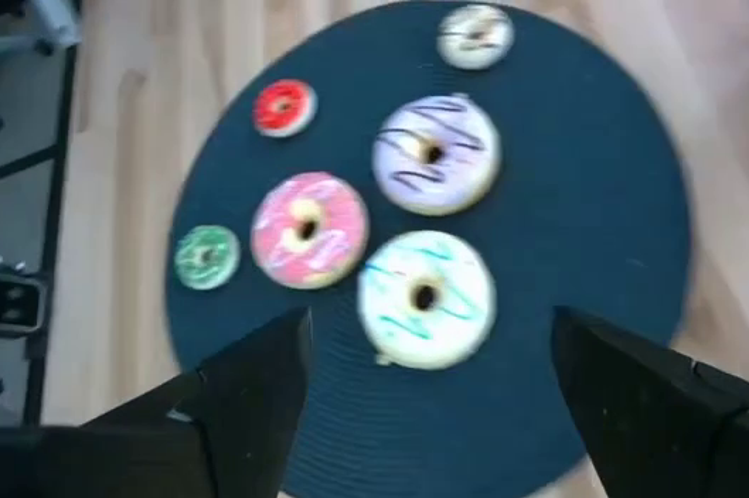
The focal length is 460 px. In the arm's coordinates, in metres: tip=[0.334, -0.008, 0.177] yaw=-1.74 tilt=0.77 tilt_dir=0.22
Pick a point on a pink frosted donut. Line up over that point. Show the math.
Pink frosted donut: at (309, 227)
Spot straight below the gripper: (521, 381)
Gap right in the image ≈ -0.133 m
Gap up in the image ≈ 0.106 m
Image right, in the arm's axes = (cos(yaw), sin(yaw)) = (cos(-1.74), sin(-1.74)) = (-0.168, -0.986)
Image up, in the arm's axes = (-sin(yaw), cos(yaw)) = (0.986, -0.168)
Move = gap right × image right + gap up × image up = -0.133 × (-0.168, -0.986) + 0.106 × (0.986, -0.168) = (0.127, 0.113) m
Target = tip + move = (0.334, -0.008) + (0.127, 0.113) = (0.461, 0.105) m
Length of the move = √(0.127² + 0.113²) = 0.170 m
Lined up before the move (within 0.02 m)? 0.170 ≥ 0.02, so no
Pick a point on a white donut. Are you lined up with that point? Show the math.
White donut: at (425, 333)
Spot straight below the gripper: (521, 381)
Gap right in the image ≈ -0.048 m
Gap up in the image ≈ 0.026 m
Image right, in the arm's axes = (cos(yaw), sin(yaw)) = (cos(-1.74), sin(-1.74)) = (-0.168, -0.986)
Image up, in the arm's axes = (-sin(yaw), cos(yaw)) = (0.986, -0.168)
Move = gap right × image right + gap up × image up = -0.048 × (-0.168, -0.986) + 0.026 × (0.986, -0.168) = (0.034, 0.043) m
Target = tip + move = (0.334, -0.008) + (0.034, 0.043) = (0.368, 0.035) m
Length of the move = √(0.034² + 0.043²) = 0.055 m
Lined up (within 0.02 m)? 0.055 ≥ 0.02, so no
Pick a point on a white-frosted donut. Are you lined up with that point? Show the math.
White-frosted donut: at (438, 140)
Spot straight below the gripper: (521, 381)
Gap right in the image ≈ -0.037 m
Gap up in the image ≈ 0.152 m
Image right, in the arm's axes = (cos(yaw), sin(yaw)) = (cos(-1.74), sin(-1.74)) = (-0.168, -0.986)
Image up, in the arm's axes = (-sin(yaw), cos(yaw)) = (0.986, -0.168)
Move = gap right × image right + gap up × image up = -0.037 × (-0.168, -0.986) + 0.152 × (0.986, -0.168) = (0.156, 0.011) m
Target = tip + move = (0.334, -0.008) + (0.156, 0.011) = (0.490, 0.003) m
Length of the move = √(0.156² + 0.011²) = 0.156 m
Lined up (within 0.02 m)? 0.156 ≥ 0.02, so no
